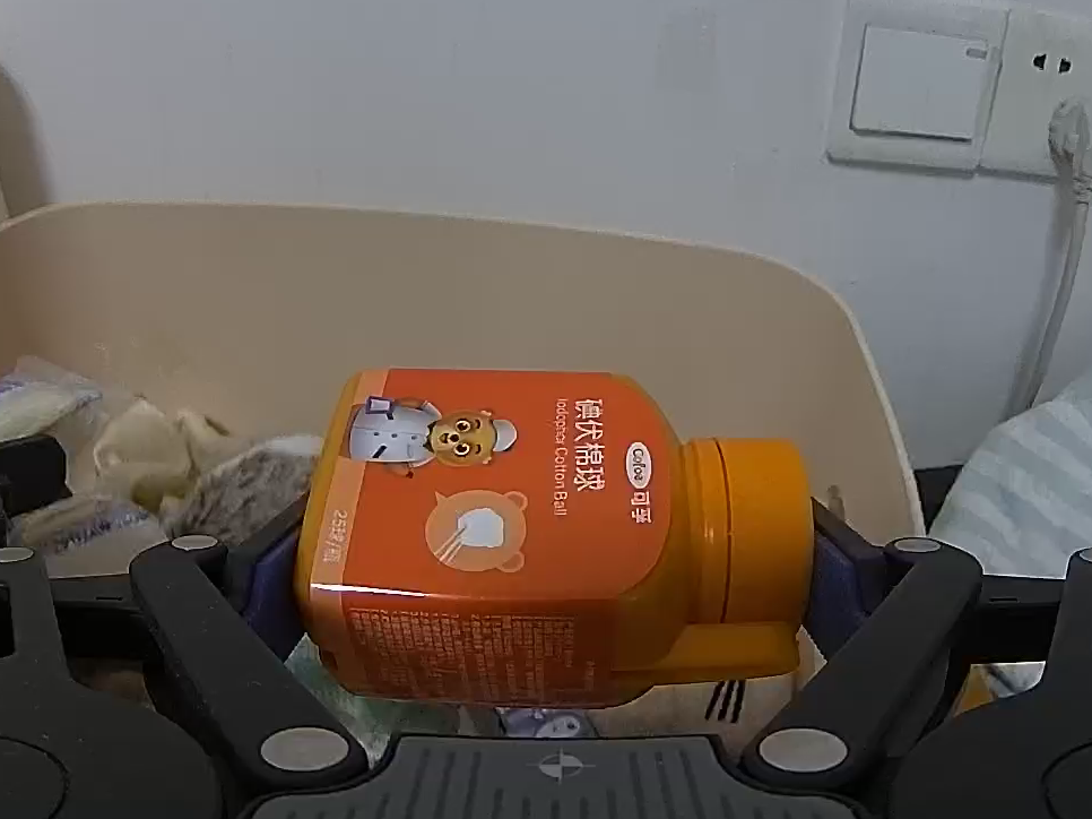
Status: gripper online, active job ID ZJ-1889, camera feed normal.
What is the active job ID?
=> The active job ID is ZJ-1889.
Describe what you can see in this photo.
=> A dark gripper is in the foreground, in front of a large beige bin with assorted items inside, and an orange bottle lies sideways between its jaws. Behind the bin is a pale wall with a white switch and a socket that has a cable plugged in. Some striped, light-coloured fabric is at the right.
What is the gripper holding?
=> An orange bottle of iodophor cotton balls
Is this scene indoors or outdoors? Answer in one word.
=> Indoors
Tell me how wide the orange bottle located at x=520, y=533 is. Report lengths in inches.
=> ~2.0 in
